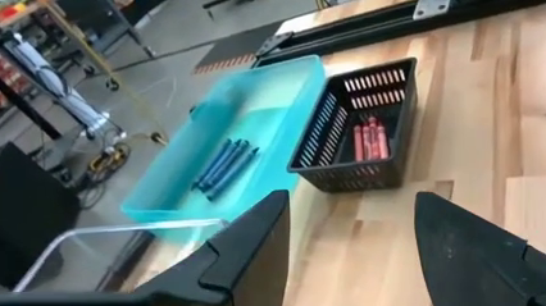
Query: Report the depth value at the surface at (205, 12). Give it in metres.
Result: Estimated at 4.692 metres.
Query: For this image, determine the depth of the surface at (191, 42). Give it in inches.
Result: That's 162.4 inches.
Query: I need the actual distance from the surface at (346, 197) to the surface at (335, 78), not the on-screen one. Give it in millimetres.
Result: It comes to 152 millimetres.
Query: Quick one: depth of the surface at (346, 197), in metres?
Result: 0.414 metres from the camera.
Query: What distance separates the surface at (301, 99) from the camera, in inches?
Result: I'd say 18.8 inches.
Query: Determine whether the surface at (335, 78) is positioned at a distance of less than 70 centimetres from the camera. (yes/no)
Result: yes
